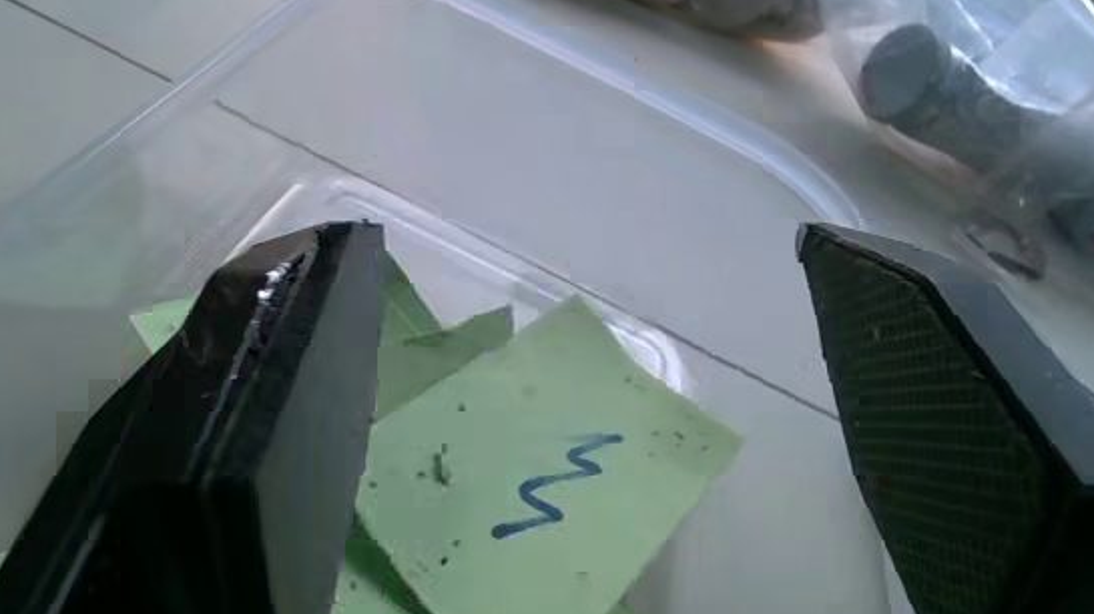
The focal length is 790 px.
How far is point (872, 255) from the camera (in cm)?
8.4
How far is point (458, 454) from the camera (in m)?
0.169
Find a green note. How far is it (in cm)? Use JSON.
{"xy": [553, 422], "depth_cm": 18.7}
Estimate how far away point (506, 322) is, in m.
0.208
